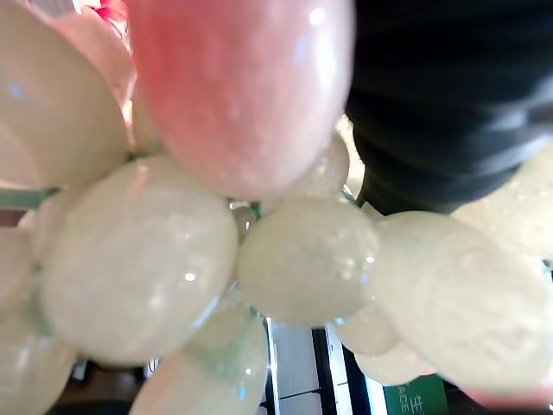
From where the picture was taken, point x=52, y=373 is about 60 millimeters away.
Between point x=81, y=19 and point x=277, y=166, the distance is 55 millimeters.
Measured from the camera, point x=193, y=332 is 63 millimeters away.
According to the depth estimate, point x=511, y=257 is 60 millimeters from the camera.
